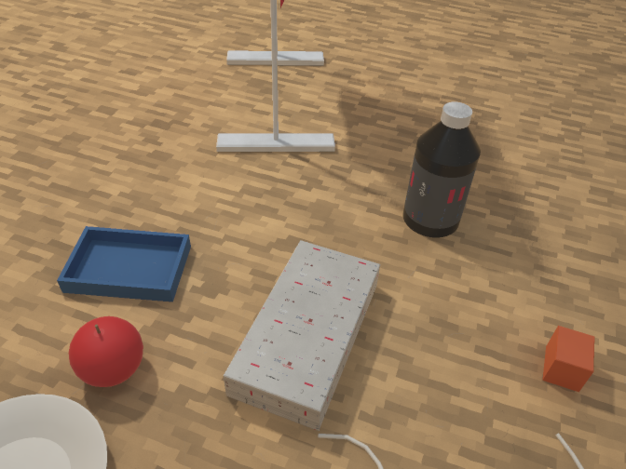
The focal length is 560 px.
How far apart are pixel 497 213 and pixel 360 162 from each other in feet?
0.623

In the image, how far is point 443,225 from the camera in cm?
64.7

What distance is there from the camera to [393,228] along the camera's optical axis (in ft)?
2.197

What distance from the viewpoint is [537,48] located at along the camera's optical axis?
1008 millimetres

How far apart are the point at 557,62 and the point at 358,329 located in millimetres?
688

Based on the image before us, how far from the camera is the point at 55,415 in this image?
0.477 metres

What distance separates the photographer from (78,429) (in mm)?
469

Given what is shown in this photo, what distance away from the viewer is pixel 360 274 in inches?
22.42

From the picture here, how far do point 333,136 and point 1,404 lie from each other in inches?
19.84

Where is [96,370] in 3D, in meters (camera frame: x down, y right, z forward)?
(0.115, -0.183, 0.476)

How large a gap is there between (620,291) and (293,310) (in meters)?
0.362

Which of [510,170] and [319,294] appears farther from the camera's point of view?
[510,170]

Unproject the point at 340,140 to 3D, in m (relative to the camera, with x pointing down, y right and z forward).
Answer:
(-0.133, 0.039, 0.792)

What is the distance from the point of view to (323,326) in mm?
523

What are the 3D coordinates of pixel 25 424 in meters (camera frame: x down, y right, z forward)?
(0.160, -0.242, 0.475)

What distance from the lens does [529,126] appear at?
2.732 feet

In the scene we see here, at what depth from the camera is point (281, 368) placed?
490 mm

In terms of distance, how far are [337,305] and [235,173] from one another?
0.896 ft

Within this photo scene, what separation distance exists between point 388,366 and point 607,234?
1.107 ft
